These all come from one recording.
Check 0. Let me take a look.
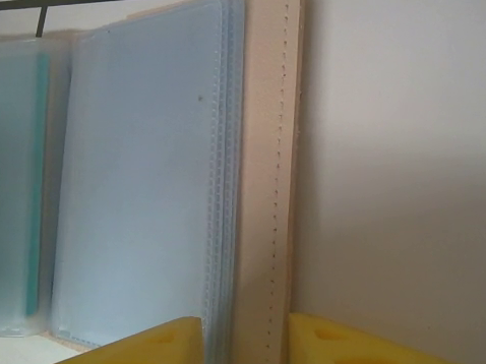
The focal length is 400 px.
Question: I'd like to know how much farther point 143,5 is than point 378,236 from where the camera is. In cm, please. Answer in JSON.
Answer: {"answer_cm": 4}

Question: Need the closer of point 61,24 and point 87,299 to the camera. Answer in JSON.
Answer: {"answer": "point 87,299"}

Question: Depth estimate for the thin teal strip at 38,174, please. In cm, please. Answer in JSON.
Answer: {"answer_cm": 12}

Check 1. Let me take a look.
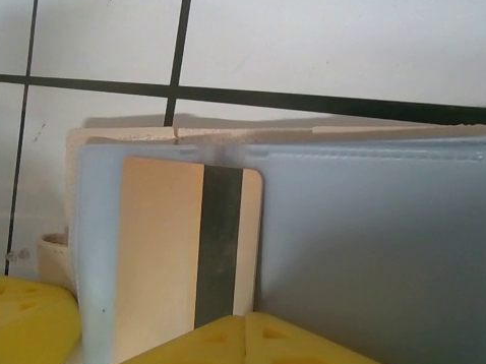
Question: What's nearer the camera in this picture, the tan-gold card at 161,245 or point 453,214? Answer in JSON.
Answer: {"answer": "point 453,214"}

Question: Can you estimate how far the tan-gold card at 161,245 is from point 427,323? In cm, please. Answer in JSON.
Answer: {"answer_cm": 7}

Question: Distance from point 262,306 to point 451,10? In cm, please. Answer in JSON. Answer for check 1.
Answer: {"answer_cm": 7}

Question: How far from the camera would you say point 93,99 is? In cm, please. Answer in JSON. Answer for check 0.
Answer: {"answer_cm": 12}

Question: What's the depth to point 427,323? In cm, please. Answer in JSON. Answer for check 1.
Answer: {"answer_cm": 7}

